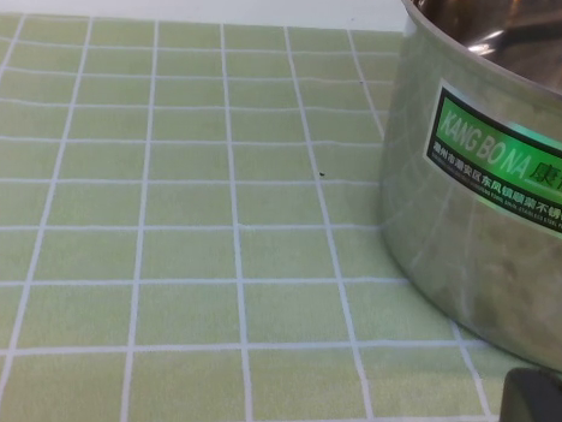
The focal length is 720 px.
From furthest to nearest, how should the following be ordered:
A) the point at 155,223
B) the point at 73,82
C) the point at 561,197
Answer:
the point at 73,82, the point at 155,223, the point at 561,197

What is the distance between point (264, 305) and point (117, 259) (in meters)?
0.083

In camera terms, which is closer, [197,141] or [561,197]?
[561,197]

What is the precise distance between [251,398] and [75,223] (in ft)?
0.500

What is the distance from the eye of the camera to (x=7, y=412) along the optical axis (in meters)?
0.295

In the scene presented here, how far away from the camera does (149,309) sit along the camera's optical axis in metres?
0.349

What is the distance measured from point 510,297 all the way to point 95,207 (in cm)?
22.9

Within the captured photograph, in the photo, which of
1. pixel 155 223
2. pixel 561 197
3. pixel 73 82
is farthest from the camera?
pixel 73 82

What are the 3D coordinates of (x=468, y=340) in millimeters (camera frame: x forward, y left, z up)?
(349, -90, -63)

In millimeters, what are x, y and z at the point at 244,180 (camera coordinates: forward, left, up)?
(445, 22, 18)

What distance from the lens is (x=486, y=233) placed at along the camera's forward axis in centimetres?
31.0

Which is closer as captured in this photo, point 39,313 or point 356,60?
point 39,313

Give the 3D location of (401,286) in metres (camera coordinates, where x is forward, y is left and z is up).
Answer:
(0.377, -0.063, -0.039)

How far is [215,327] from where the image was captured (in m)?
0.343

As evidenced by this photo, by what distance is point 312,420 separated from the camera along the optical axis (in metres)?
0.304

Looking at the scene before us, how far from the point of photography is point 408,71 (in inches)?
13.23

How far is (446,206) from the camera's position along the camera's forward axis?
323 mm

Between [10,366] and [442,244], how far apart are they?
0.201 meters

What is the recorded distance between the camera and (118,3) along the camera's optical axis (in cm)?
60.8

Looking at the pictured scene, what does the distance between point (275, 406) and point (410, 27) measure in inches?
6.96

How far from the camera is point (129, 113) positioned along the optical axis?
49.9cm

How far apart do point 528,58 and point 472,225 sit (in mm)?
196

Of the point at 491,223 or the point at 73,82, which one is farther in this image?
the point at 73,82
